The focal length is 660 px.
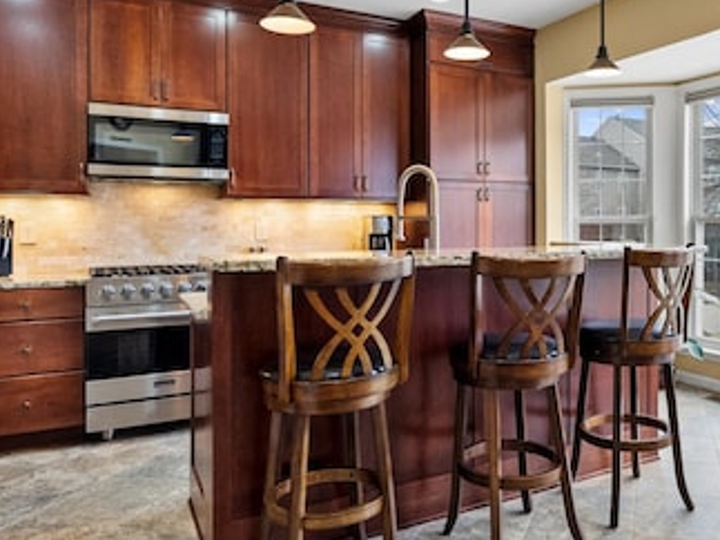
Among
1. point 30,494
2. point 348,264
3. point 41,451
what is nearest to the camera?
point 348,264

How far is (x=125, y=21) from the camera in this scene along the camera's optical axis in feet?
13.8

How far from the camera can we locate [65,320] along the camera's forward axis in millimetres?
3952

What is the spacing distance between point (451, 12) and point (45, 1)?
2438 mm

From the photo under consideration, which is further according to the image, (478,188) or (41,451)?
(478,188)

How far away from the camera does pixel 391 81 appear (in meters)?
4.80

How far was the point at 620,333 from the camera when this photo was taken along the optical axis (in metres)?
2.56

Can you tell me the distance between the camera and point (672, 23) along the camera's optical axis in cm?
349

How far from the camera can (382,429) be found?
218 centimetres

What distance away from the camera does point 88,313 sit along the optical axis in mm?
3948

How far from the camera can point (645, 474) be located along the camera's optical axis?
298 centimetres

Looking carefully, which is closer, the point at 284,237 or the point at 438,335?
the point at 438,335

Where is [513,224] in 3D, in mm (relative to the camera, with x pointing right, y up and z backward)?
(1193, 353, -4923)

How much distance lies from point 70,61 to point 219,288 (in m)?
2.49

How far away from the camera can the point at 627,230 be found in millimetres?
4716

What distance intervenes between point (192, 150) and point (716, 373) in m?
3.76

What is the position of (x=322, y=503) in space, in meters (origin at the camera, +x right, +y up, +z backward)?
(-0.11, -0.84, -2.57)

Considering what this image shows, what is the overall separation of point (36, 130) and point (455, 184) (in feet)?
8.38

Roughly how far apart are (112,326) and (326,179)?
1596 millimetres

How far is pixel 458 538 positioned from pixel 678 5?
9.98ft

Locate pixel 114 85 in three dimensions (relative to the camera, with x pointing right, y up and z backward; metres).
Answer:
(-1.41, 1.11, -4.22)

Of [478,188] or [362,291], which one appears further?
[478,188]

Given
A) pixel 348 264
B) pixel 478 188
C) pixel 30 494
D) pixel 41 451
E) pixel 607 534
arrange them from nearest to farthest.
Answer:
pixel 348 264 < pixel 607 534 < pixel 30 494 < pixel 41 451 < pixel 478 188
